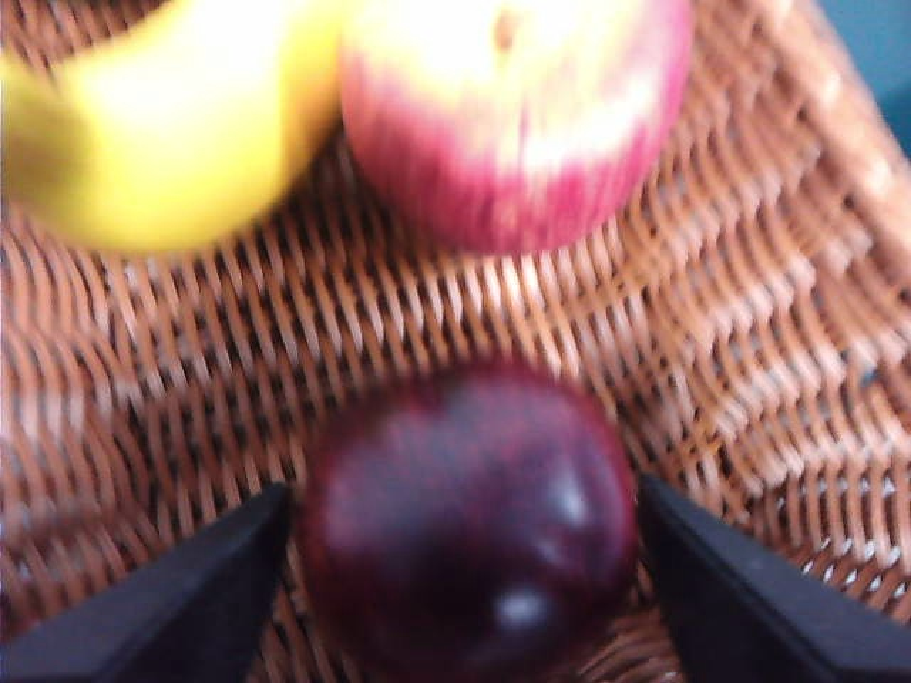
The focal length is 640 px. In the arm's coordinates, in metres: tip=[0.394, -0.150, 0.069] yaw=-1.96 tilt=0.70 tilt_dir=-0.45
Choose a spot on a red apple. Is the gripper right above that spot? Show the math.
Red apple: at (513, 115)
Spot straight below the gripper: (471, 497)
Gap right in the image ≈ 0.006 m
Gap up in the image ≈ 0.060 m
Image right, in the arm's axes = (cos(yaw), sin(yaw)) = (cos(-1.96), sin(-1.96)) = (-0.379, -0.925)
Image up, in the arm's axes = (-sin(yaw), cos(yaw)) = (0.925, -0.379)
Move = gap right × image right + gap up × image up = 0.006 × (-0.379, -0.925) + 0.060 × (0.925, -0.379) = (0.053, -0.028) m
New position = tip + move = (0.394, -0.150) + (0.053, -0.028) = (0.447, -0.178) m
Distance to move = √(0.053² + (-0.028)²) = 0.060 m
Lined up (within 0.02 m)? 0.060 ≥ 0.02, so no
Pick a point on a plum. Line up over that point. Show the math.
Plum: at (470, 541)
Spot straight below the gripper: (471, 497)
Gap right in the image ≈ -0.002 m
Gap up in the image ≈ -0.009 m
Image right, in the arm's axes = (cos(yaw), sin(yaw)) = (cos(-1.96), sin(-1.96)) = (-0.379, -0.925)
Image up, in the arm's axes = (-sin(yaw), cos(yaw)) = (0.925, -0.379)
Move = gap right × image right + gap up × image up = -0.002 × (-0.379, -0.925) + (-0.009) × (0.925, -0.379) = (-0.008, 0.005) m
New position = tip + move = (0.394, -0.150) + (-0.008, 0.005) = (0.386, -0.145) m
Distance to move = √((-0.008)² + 0.005²) = 0.009 m
Already lined up (within 0.02 m)? 0.009 < 0.02, so yes
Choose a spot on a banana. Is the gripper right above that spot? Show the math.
Banana: at (172, 128)
Spot straight below the gripper: (471, 497)
Gap right in the image ≈ -0.052 m
Gap up in the image ≈ 0.058 m
Image right, in the arm's axes = (cos(yaw), sin(yaw)) = (cos(-1.96), sin(-1.96)) = (-0.379, -0.925)
Image up, in the arm's axes = (-sin(yaw), cos(yaw)) = (0.925, -0.379)
Move = gap right × image right + gap up × image up = -0.052 × (-0.379, -0.925) + 0.058 × (0.925, -0.379) = (0.073, 0.026) m
New position = tip + move = (0.394, -0.150) + (0.073, 0.026) = (0.467, -0.124) m
Distance to move = √(0.073² + 0.026²) = 0.077 m
Lined up (within 0.02 m)? 0.077 ≥ 0.02, so no
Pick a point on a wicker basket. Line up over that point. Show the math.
Wicker basket: at (740, 315)
Spot straight below the gripper: (471, 497)
Gap right in the image ≈ 0.063 m
Gap up in the image ≈ 0.042 m
Image right, in the arm's axes = (cos(yaw), sin(yaw)) = (cos(-1.96), sin(-1.96)) = (-0.379, -0.925)
Image up, in the arm's axes = (-sin(yaw), cos(yaw)) = (0.925, -0.379)
Move = gap right × image right + gap up × image up = 0.063 × (-0.379, -0.925) + 0.042 × (0.925, -0.379) = (0.015, -0.074) m
New position = tip + move = (0.394, -0.150) + (0.015, -0.074) = (0.409, -0.224) m
Distance to move = √(0.015² + (-0.074)²) = 0.076 m
Already lined up (within 0.02 m)? 0.076 ≥ 0.02, so no
